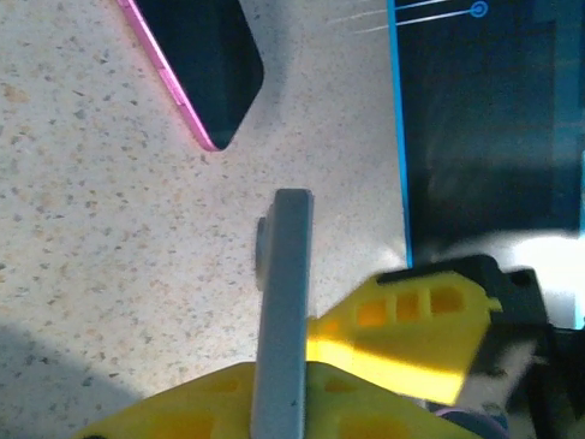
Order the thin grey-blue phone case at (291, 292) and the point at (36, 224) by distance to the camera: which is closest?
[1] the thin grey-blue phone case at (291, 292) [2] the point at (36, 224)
1
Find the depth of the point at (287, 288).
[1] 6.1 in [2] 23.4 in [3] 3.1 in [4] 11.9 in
3
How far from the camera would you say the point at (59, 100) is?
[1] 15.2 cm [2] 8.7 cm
1
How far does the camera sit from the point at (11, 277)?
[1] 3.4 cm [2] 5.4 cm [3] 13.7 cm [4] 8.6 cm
3
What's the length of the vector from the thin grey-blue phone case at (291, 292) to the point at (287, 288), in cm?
0.1 cm.
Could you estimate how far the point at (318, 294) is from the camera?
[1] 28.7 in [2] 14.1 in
2
